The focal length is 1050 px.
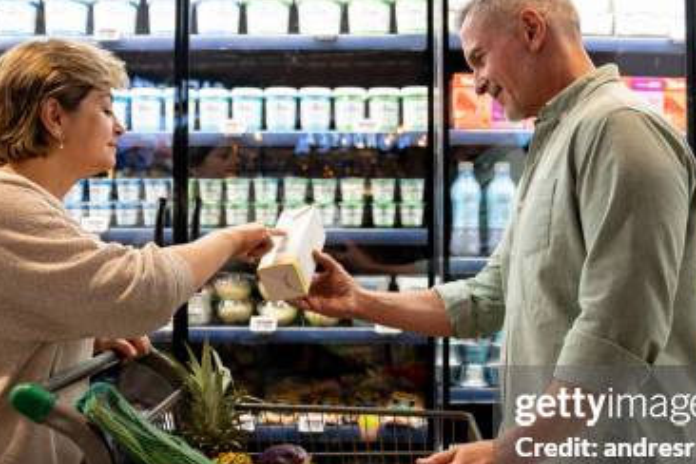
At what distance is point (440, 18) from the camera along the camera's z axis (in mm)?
3425

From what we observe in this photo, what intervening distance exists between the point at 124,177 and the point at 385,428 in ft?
4.15

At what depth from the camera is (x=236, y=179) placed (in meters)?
3.68

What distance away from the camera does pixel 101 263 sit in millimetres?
1614

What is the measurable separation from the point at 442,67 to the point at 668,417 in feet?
6.51

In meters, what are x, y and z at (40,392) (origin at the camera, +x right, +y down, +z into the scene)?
(-0.36, 0.19, 1.24)

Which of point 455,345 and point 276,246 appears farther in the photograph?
point 455,345

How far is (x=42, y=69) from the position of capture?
5.79ft

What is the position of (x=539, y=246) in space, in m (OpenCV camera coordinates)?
(0.29, 0.02, 1.61)

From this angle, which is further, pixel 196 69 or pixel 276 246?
pixel 196 69

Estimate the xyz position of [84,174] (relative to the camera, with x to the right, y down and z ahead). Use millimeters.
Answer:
(-455, -99, 1846)

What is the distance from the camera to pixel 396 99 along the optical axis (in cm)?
367

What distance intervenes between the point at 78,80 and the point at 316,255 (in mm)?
534

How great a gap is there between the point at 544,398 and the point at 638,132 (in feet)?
1.31

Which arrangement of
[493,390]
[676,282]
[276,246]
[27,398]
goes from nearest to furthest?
[27,398], [676,282], [276,246], [493,390]

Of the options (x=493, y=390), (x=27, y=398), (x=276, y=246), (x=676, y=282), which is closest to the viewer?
(x=27, y=398)

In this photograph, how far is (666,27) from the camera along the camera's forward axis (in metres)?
3.60

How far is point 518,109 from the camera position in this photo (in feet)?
5.64

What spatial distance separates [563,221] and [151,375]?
7.15ft

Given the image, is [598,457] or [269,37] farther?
[269,37]

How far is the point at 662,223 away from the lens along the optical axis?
145 centimetres

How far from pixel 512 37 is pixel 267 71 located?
2.29 meters

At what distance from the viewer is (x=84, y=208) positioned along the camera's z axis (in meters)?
3.68
